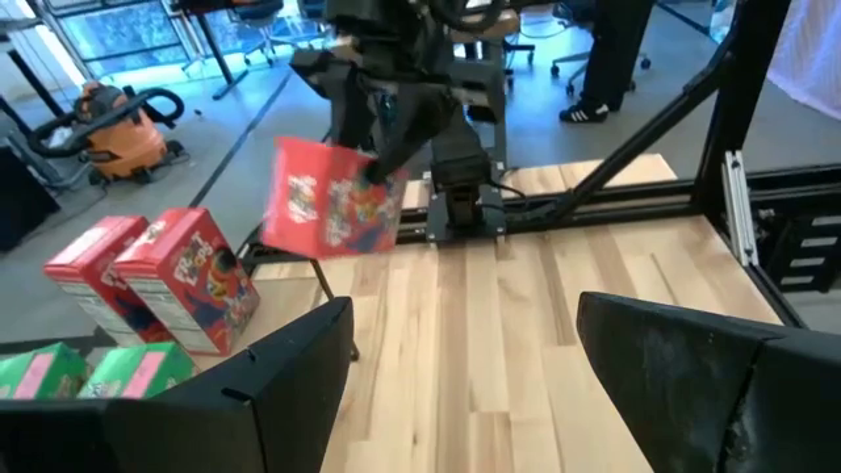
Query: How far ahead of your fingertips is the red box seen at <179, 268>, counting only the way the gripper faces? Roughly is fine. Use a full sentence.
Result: Along the gripper's pointing direction, the red box seen at <179, 268> lies ahead of the fingertips by 8 inches.
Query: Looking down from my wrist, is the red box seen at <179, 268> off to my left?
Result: yes
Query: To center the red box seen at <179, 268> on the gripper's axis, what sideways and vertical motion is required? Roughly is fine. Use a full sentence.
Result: To line the gripper up with the red box seen at <179, 268> in its own frame, it should move 8 inches left and 3 inches down.
